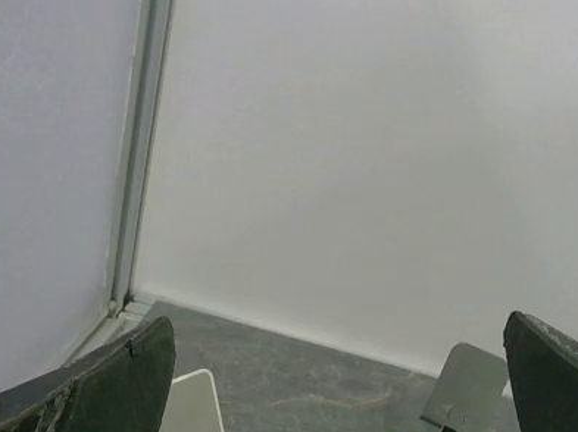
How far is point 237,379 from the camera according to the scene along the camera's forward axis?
695mm

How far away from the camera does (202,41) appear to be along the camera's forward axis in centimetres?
73.5

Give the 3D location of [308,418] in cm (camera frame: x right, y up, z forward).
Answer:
(2.2, -23.5, 65.4)

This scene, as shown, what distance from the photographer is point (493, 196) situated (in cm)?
73.3

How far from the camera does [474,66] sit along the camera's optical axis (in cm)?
69.0

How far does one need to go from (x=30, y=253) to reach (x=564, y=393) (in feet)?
1.90

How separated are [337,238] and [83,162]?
32.9 cm

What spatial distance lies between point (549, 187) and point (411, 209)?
0.591ft

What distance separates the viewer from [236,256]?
817mm

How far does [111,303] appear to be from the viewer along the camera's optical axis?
2.724 feet

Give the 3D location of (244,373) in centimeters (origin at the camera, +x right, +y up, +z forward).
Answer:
(-5.4, -19.6, 70.8)

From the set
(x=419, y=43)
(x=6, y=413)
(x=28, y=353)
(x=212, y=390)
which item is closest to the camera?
(x=6, y=413)

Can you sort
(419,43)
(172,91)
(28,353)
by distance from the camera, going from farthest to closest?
1. (172,91)
2. (419,43)
3. (28,353)

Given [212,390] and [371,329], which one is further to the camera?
[371,329]

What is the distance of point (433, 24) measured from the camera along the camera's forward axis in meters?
0.68

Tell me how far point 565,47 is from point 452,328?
1.301 feet

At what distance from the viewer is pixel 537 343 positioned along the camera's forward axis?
121 millimetres

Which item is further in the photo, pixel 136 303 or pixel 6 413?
pixel 136 303

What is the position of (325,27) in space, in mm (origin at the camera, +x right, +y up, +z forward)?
(46, 225, 706)

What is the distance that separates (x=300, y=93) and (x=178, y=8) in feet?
0.58

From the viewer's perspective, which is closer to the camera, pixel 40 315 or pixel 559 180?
pixel 40 315

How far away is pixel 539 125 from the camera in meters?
0.70

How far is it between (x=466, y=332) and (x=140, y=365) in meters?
0.74
